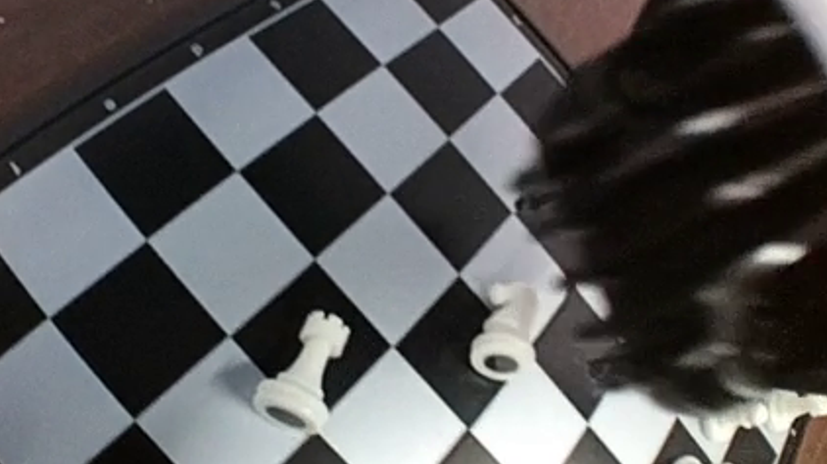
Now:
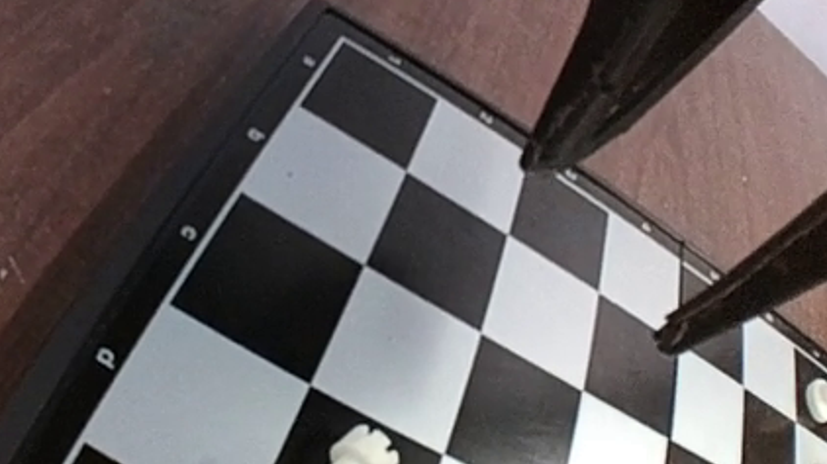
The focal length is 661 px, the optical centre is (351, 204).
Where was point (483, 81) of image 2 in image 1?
[536, 7]
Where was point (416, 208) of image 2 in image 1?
[434, 49]
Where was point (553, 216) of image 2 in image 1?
[541, 99]
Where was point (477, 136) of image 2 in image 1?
[504, 27]
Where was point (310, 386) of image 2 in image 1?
[315, 113]
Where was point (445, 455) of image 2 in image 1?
[389, 194]
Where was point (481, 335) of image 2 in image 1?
[447, 140]
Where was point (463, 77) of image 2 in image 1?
out of view
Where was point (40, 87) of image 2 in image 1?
out of view
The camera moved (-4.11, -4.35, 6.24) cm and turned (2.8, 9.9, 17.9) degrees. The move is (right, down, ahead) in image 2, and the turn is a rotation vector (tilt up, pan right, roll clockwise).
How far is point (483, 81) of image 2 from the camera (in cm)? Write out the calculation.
In image 1: (536, 7)
Lens distortion: too large to triangulate
Depth ≈ 22.6 cm
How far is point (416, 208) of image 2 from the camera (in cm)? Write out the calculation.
In image 1: (434, 49)
Lens distortion: small
Without the rotation = (434, 49) rotated by (-2.8, -9.9, -17.9) degrees = (275, 82)
Shift in x = 275 - 416 = -141 px
Pixels from centre = 275 - 351 = -76 px
Depth = (focal length × move right - pixels from centre × move ahead) / shift = (661 × (-4.11) - (-76) × 6.24) / (-141) = (-2716.71 - (-474.24)) / (-141) = -2242.47 / (-141) = 15.9 cm
